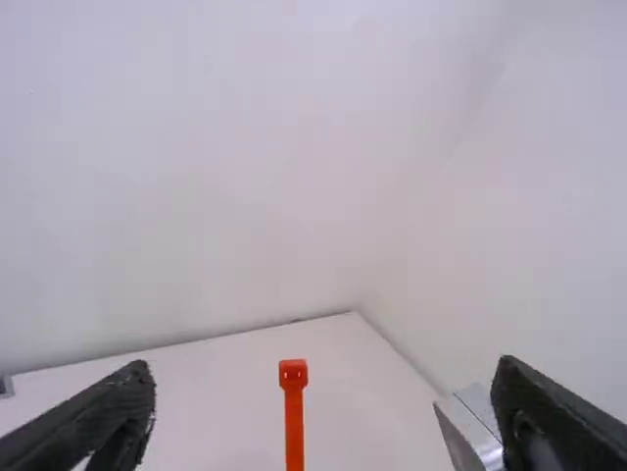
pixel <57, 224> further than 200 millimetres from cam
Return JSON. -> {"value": true}
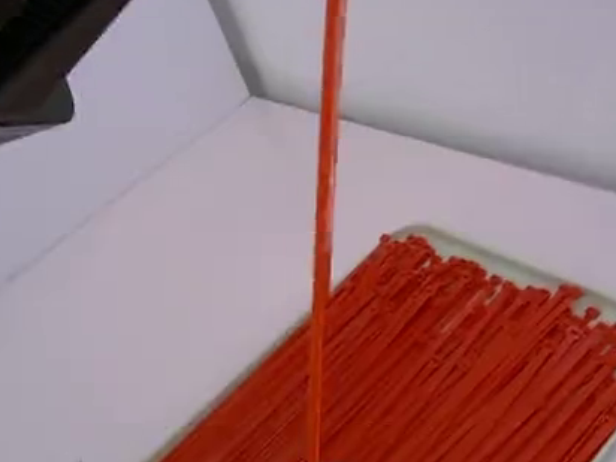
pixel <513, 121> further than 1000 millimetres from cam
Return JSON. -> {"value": false}
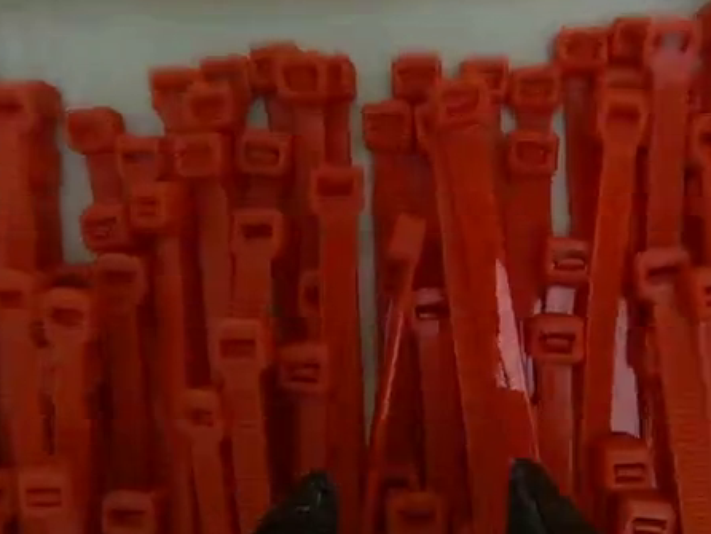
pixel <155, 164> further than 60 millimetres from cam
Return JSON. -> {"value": true}
